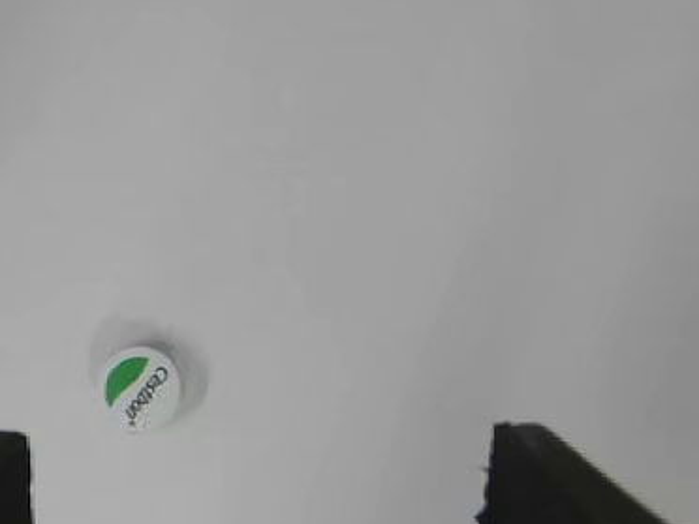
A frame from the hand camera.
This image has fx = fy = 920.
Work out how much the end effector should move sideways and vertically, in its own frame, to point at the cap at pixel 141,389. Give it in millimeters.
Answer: left: 41 mm / down: 91 mm
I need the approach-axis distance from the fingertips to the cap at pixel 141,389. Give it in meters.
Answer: 0.188 m
